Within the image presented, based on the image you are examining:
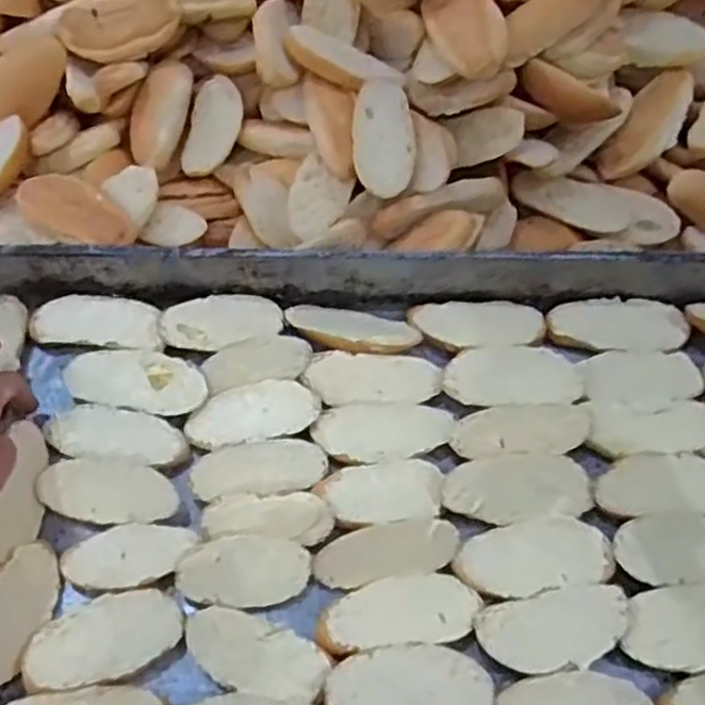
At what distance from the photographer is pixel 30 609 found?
0.429 meters

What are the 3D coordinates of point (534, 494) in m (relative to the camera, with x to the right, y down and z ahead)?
(0.113, 0.090, 0.499)

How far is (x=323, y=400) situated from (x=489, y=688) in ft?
0.664

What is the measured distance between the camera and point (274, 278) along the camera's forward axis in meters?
0.528

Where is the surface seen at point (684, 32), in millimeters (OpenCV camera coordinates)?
(250, -244, 620)

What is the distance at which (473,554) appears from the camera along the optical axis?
1.570 feet

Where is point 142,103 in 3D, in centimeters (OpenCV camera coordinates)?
(-15.7, -18.5, 55.8)

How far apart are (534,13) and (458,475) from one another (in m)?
0.328

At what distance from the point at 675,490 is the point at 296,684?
0.867 feet

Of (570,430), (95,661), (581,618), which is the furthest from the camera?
(570,430)

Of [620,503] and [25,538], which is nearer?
[25,538]

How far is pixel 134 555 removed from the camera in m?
0.452

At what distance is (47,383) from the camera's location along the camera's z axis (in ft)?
1.688

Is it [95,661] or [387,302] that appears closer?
[95,661]

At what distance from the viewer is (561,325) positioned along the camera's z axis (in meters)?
0.562

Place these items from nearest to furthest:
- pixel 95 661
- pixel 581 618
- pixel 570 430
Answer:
pixel 95 661
pixel 581 618
pixel 570 430

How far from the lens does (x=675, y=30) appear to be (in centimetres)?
62.1

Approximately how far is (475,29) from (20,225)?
349 millimetres

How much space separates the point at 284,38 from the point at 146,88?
0.357ft

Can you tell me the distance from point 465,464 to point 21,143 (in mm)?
385

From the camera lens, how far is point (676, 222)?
59.3 cm

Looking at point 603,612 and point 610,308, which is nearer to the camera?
point 603,612

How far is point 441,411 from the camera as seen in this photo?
52.5cm
